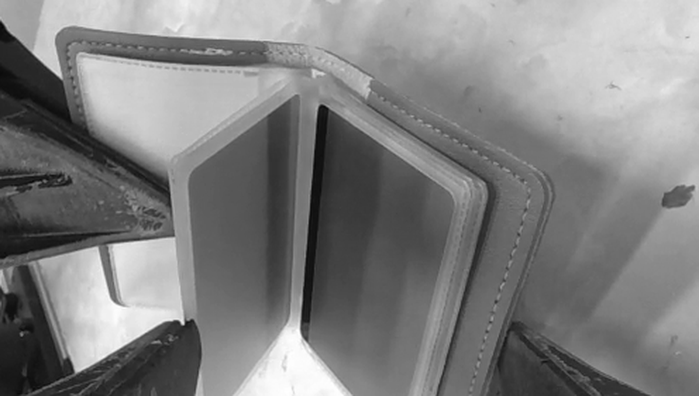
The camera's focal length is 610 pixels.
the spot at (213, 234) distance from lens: 14.5 centimeters
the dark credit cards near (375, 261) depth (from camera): 15.6 centimeters
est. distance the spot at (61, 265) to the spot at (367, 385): 38.9 centimeters
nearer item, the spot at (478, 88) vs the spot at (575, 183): The spot at (575, 183)
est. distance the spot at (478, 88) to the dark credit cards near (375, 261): 6.4 centimeters
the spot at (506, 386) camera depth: 13.5 centimeters
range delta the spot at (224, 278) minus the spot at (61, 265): -33.0 centimeters
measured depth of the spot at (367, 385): 17.3 centimeters
